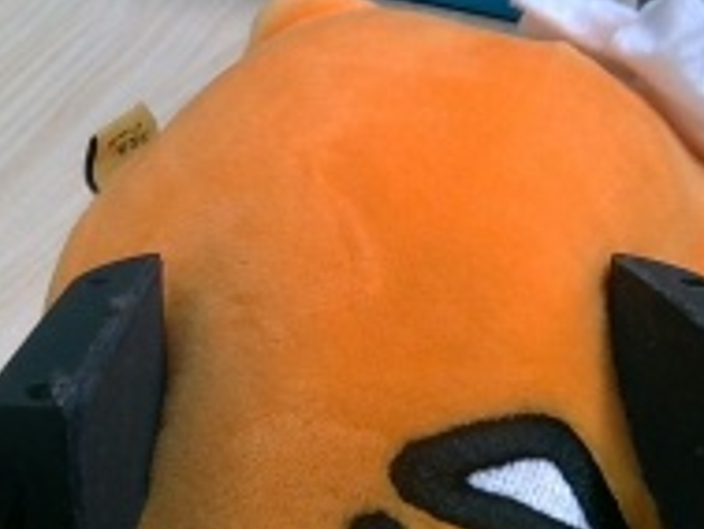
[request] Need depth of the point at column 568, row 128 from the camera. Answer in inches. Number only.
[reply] 4.0
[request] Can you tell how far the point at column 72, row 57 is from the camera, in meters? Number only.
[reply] 0.263
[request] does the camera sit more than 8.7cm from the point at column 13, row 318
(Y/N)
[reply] Y
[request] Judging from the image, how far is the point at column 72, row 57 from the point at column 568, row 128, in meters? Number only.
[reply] 0.208
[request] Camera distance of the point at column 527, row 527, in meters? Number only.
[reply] 0.079
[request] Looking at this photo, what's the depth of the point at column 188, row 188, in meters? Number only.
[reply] 0.096
